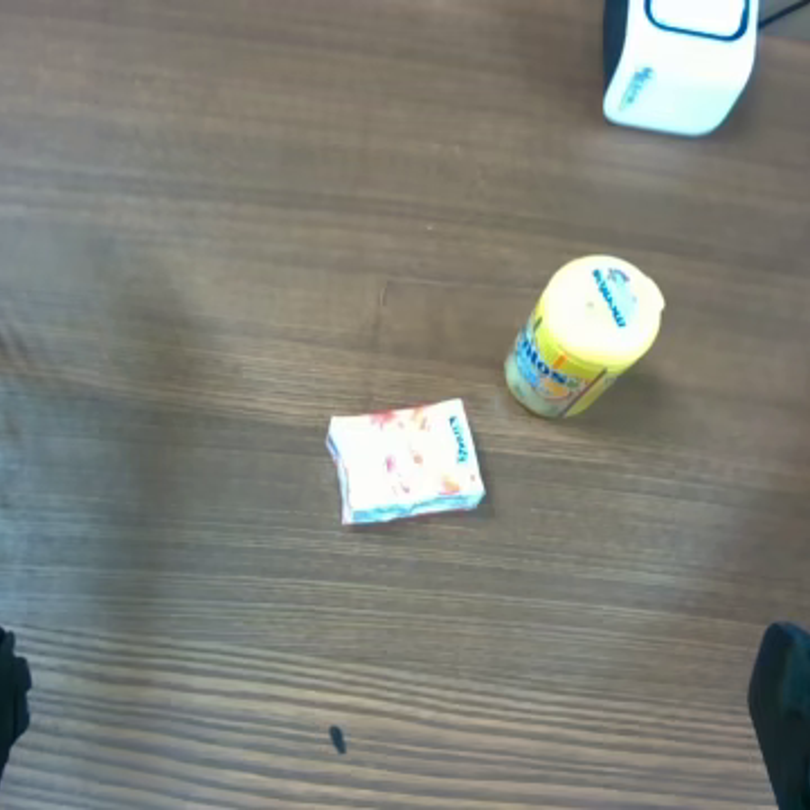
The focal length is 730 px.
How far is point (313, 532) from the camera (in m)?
0.379
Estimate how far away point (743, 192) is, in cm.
51.0
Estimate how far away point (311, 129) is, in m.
0.481
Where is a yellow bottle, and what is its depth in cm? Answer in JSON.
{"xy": [590, 334], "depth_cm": 34.3}
